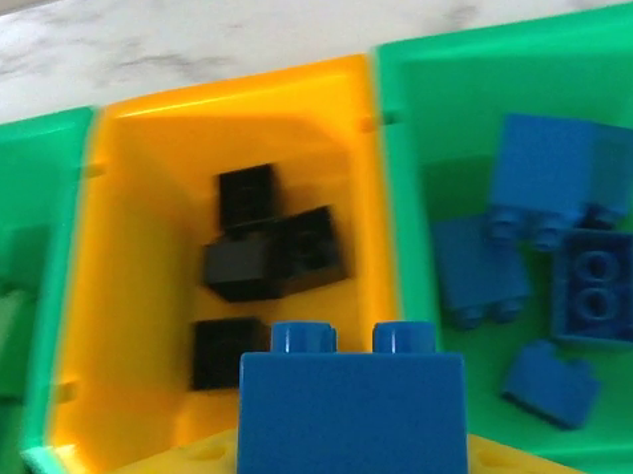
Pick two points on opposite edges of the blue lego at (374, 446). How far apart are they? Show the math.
Actual size ~ 3.1 cm
Edge pixels: (238, 446), (466, 446)
Apparent size = 466 - 238 = 228 px
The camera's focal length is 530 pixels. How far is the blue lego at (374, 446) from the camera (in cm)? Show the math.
Depth = focal length * actual size / apparent size = 530 * 3.1 / 228 = 7.2 cm
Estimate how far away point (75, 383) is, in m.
0.18
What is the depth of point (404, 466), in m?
0.07
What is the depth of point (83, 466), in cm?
18.0
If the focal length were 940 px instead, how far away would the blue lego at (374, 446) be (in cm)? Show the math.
Depth = focal length * actual size / apparent size = 940 * 3.1 / 228 = 12.8 cm
